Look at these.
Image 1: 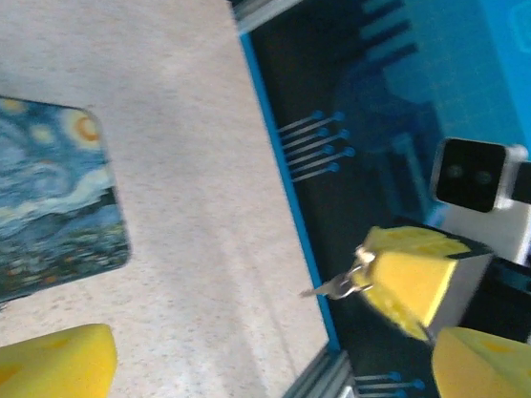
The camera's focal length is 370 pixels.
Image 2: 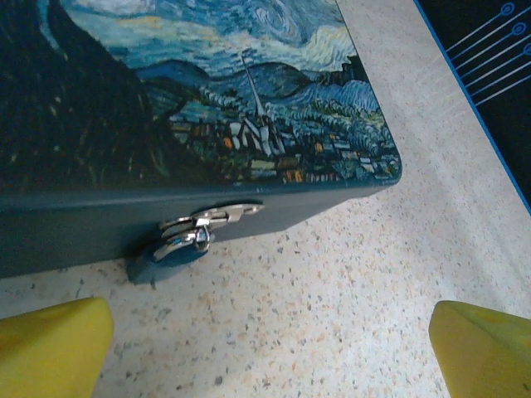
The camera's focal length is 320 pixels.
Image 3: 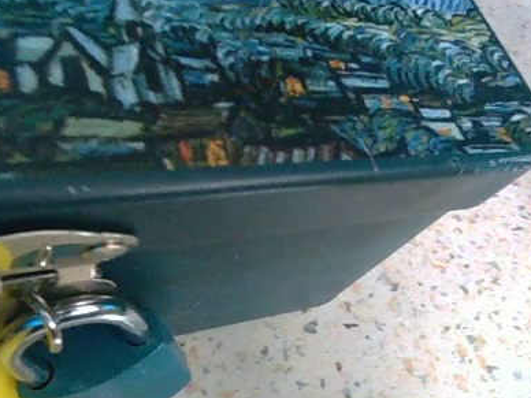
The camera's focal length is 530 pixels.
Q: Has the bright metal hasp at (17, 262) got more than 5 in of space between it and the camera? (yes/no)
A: no
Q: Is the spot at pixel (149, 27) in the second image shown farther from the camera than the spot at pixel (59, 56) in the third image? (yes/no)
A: yes
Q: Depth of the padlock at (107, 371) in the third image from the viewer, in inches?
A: 3.4
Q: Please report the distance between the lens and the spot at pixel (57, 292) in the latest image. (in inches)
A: 2.8
